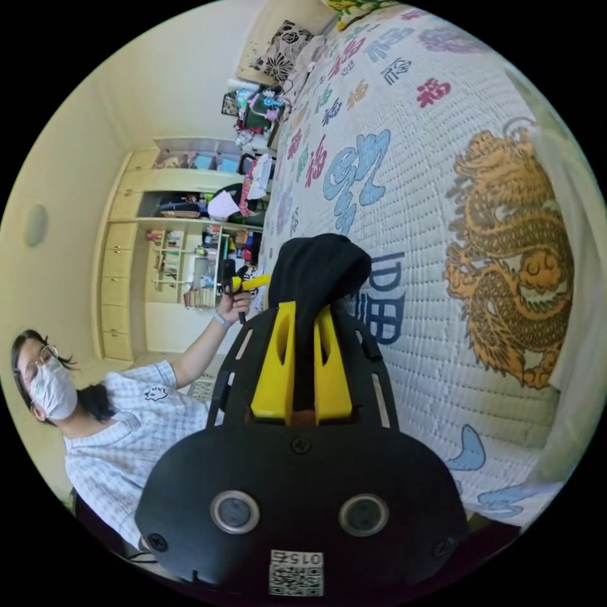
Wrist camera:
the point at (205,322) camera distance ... 264.1 centimetres.
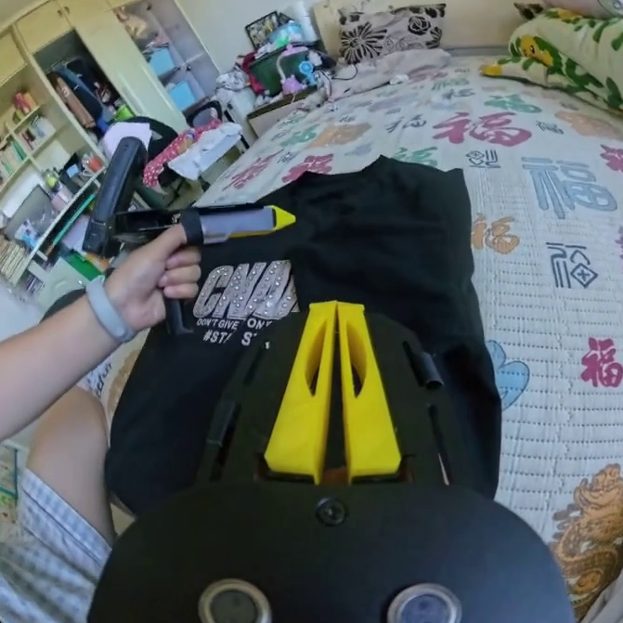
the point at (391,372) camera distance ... 8.0 centimetres.
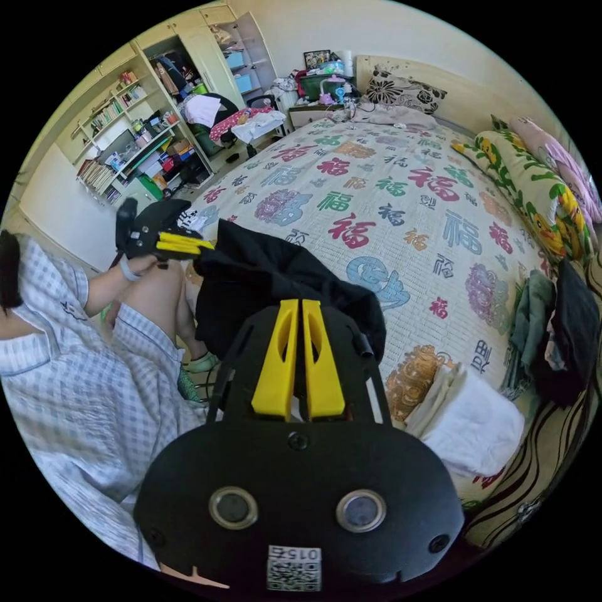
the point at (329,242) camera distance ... 43.8 centimetres.
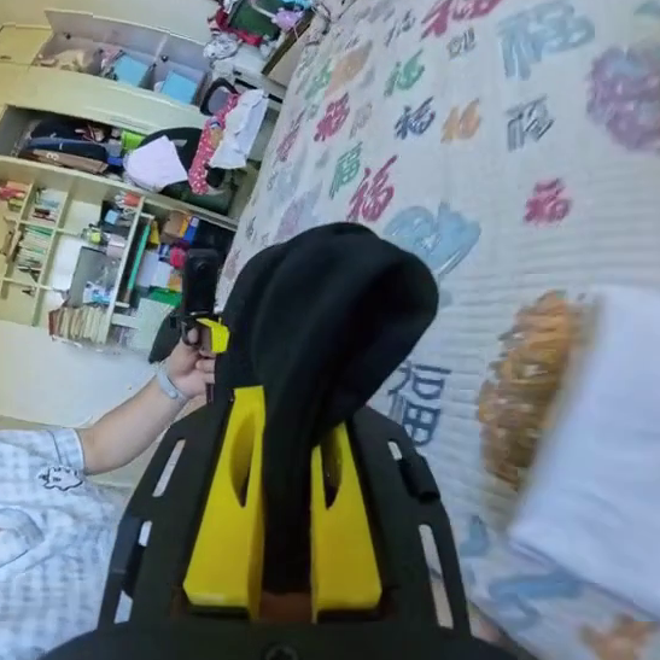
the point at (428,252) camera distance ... 39.4 centimetres.
